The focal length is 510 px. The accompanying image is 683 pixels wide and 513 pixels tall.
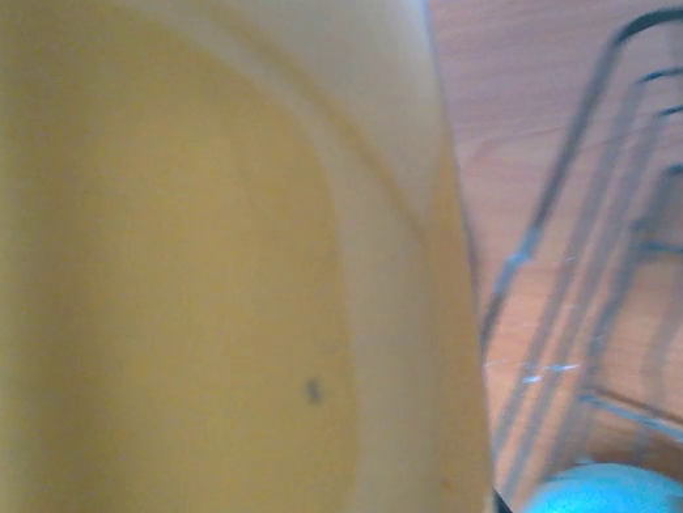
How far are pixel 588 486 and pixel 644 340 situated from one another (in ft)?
0.344

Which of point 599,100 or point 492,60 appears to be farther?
point 492,60

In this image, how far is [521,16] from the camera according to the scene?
48.3cm

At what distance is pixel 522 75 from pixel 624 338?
0.253 metres

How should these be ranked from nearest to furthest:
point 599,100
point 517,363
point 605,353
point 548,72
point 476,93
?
point 605,353, point 517,363, point 599,100, point 548,72, point 476,93

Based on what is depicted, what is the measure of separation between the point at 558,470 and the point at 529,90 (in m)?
0.308

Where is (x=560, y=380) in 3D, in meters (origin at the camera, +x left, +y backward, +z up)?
(-0.145, -0.332, -0.082)

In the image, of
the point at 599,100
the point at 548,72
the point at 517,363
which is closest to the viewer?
the point at 517,363

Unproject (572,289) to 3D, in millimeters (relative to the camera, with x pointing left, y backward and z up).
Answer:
(-161, -351, -23)

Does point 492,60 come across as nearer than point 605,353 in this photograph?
No

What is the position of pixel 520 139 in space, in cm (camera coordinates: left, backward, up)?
(-15.0, -42.8, 9.8)

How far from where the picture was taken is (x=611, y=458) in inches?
11.60

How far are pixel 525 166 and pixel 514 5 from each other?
18.7 centimetres

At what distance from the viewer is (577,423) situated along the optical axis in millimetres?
315

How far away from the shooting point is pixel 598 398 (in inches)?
12.35

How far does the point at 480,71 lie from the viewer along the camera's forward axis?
48.6 centimetres

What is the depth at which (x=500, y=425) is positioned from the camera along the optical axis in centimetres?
34.3

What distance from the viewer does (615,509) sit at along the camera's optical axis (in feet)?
0.767

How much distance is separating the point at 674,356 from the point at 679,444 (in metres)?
0.050

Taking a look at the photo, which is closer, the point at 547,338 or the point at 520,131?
the point at 547,338

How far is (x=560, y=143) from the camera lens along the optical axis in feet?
1.322

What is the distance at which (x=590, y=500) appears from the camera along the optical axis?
0.245 m

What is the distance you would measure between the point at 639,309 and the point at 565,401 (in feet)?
0.246
